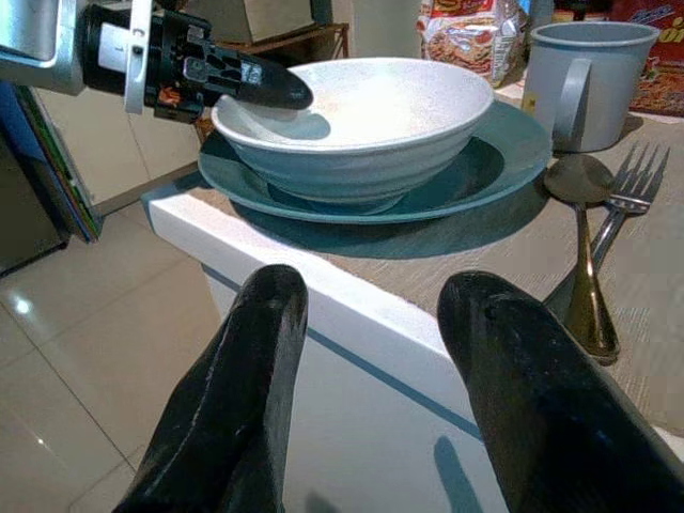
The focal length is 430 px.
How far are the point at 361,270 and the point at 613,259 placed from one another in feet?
0.422

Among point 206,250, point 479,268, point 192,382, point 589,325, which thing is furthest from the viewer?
point 206,250

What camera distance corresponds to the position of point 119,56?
238mm

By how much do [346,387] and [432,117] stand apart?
0.609ft

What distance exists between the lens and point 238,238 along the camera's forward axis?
0.255 meters

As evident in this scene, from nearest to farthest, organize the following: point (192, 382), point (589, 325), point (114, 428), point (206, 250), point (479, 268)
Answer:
point (192, 382) → point (589, 325) → point (479, 268) → point (206, 250) → point (114, 428)

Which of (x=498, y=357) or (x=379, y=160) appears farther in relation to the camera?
(x=379, y=160)

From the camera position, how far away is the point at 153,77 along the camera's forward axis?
24.3 cm

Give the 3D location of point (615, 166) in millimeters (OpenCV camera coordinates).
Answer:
(189, -60, 301)

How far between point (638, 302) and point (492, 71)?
339 millimetres

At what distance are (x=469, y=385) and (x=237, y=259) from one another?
0.608ft

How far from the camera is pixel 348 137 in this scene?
317mm

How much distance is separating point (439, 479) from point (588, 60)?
0.936 ft

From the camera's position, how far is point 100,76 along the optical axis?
0.241 m

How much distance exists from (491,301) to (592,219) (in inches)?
8.20

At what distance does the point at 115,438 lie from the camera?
98.7cm

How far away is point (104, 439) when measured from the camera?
98.8cm

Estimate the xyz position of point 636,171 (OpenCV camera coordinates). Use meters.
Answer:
(0.192, -0.053, 0.284)

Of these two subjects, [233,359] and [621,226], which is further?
[621,226]

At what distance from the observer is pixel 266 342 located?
6.9 centimetres

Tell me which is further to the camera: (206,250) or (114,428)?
(114,428)

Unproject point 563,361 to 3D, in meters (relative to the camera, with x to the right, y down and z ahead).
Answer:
(0.033, 0.016, 0.065)

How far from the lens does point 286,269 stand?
0.097m
